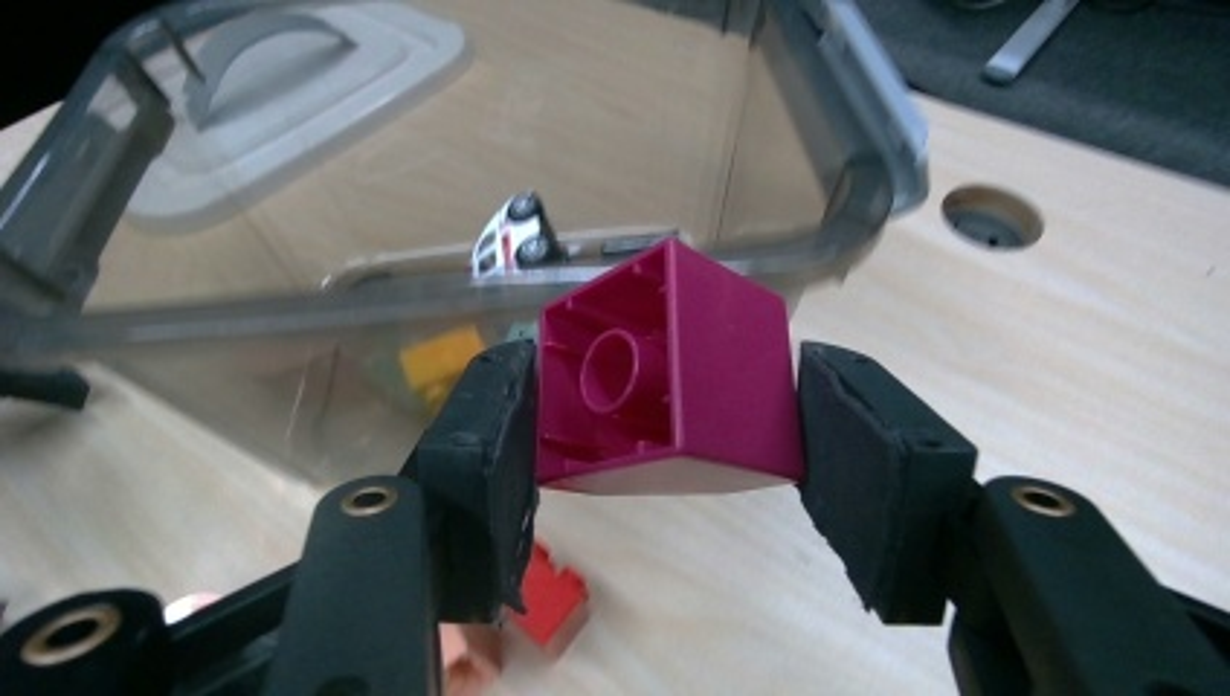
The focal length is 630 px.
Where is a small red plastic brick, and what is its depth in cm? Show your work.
Pixel: (552, 587)
Edge pixels: (522, 630), (572, 569)
Apparent size = √((572 − 522)² + (630 − 569)²) = 79 px
Actual size ≈ 2.3 cm
Distance from the camera = focal length × actual size / apparent size = 630 × 2.3 / 79 = 18.3 cm
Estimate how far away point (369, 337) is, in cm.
14.3
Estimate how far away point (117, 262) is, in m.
0.198
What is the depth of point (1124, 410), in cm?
26.0
